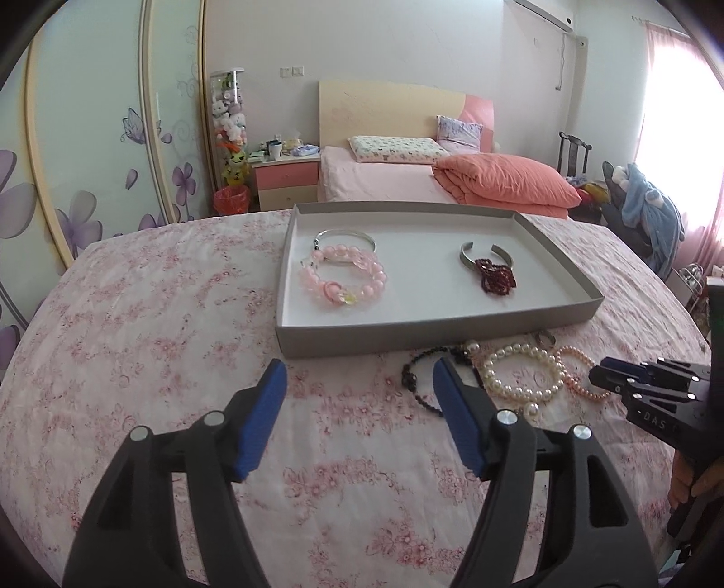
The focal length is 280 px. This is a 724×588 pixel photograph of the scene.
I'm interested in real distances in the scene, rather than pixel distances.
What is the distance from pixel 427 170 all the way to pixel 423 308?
158.2 centimetres

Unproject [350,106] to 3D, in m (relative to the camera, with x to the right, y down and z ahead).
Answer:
(-0.082, -1.400, 1.715)

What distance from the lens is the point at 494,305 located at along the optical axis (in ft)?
0.821

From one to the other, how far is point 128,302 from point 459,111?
2.450 metres

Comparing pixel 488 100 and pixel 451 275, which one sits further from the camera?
pixel 488 100

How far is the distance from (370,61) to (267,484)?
7.699 feet

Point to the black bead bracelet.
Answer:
(423,378)

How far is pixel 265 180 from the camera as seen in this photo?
67.81 inches

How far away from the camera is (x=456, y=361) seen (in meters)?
0.200

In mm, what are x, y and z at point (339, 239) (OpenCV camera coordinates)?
(-26, -64, 321)

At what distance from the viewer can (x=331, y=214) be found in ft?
1.110

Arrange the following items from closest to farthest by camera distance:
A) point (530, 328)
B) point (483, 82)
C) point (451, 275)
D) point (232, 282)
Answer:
point (530, 328), point (232, 282), point (451, 275), point (483, 82)

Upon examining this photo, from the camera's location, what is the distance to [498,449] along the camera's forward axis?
0.062 m

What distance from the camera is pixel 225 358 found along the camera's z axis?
0.193 meters

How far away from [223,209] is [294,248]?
5.650 feet

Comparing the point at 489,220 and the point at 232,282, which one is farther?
the point at 489,220

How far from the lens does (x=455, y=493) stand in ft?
0.414

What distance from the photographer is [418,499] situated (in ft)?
0.409
